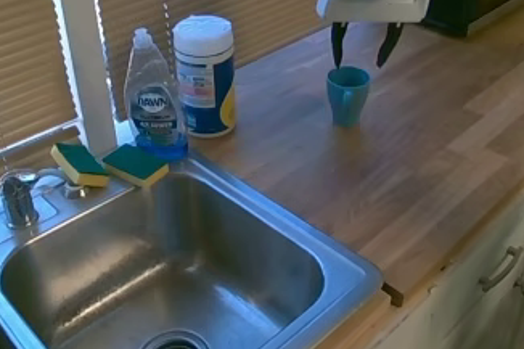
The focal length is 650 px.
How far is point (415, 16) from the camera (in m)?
1.141
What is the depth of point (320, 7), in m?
1.097
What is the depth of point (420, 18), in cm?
114.5
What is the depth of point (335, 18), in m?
1.104
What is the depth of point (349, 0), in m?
1.091
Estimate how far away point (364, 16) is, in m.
1.115
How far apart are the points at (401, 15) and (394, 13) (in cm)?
1.3
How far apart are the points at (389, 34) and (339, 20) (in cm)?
10.9
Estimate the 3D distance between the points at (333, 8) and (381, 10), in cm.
8.9
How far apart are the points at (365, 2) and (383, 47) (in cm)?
11.9
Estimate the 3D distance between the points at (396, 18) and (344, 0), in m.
0.109
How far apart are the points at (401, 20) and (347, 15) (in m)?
0.103
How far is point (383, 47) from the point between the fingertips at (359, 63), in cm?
5.2
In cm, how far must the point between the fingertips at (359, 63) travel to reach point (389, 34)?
7.8
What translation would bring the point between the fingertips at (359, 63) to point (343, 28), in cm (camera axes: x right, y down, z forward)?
-3.8, -5.8, -6.4
